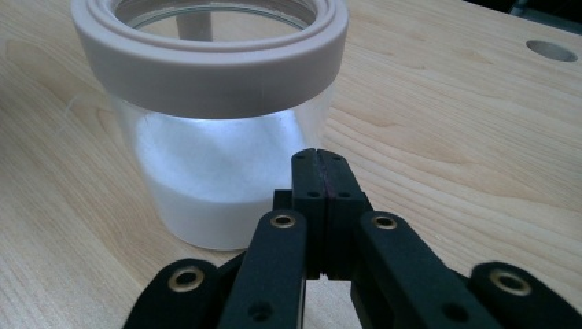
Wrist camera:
The spot at <397, 25> appears at a camera distance of thirty-three centimetres.
From where the picture was taken, the spot at <549, 218> is about sixteen centimetres away.
The spot at <122, 63> lies at roughly seven centimetres from the camera.
Out of the spot at <508, 70> and the spot at <560, 141>, the one further from the camera is the spot at <508, 70>.
From the viewpoint of this photo, the spot at <339, 209> is eight centimetres away.
Along the camera's viewing axis, the spot at <396, 148> is nineteen centimetres out.
